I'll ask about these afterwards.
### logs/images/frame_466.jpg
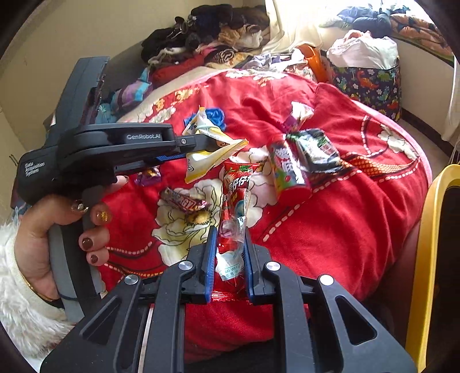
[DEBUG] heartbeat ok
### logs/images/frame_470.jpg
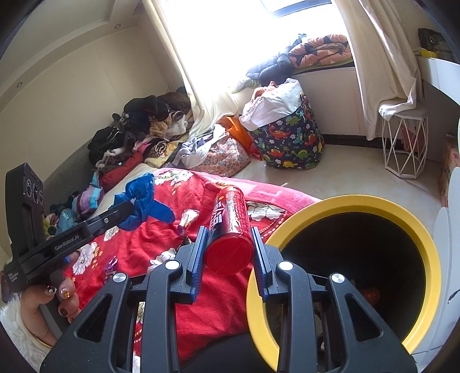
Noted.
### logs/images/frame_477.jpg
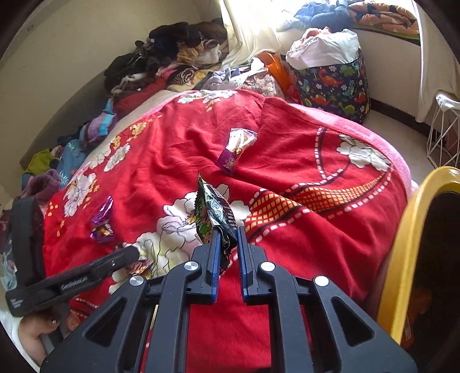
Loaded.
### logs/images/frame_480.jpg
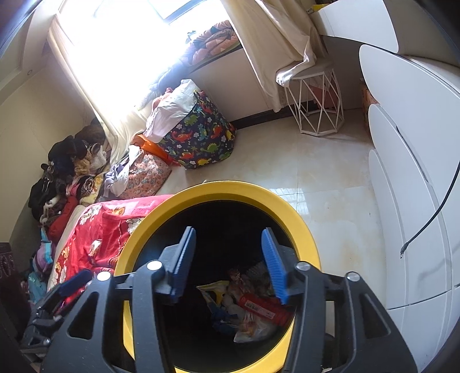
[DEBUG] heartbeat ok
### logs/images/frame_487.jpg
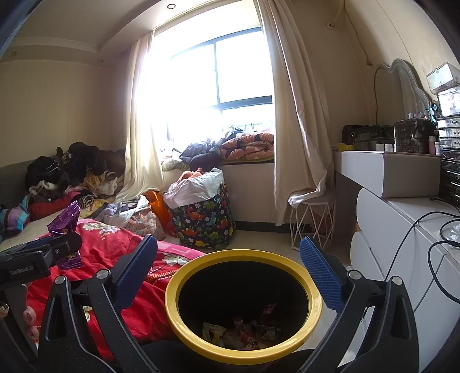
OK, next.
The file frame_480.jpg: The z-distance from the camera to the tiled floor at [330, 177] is 76 cm.
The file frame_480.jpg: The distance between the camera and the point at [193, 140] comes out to 115 cm.
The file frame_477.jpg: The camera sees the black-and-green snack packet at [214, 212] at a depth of 12 cm.
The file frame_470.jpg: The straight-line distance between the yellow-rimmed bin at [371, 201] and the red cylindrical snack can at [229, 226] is 24 cm.
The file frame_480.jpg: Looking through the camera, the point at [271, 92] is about 98 cm away.
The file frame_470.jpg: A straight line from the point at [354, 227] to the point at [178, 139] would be 183 cm long.
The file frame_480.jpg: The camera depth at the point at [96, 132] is 149 cm.
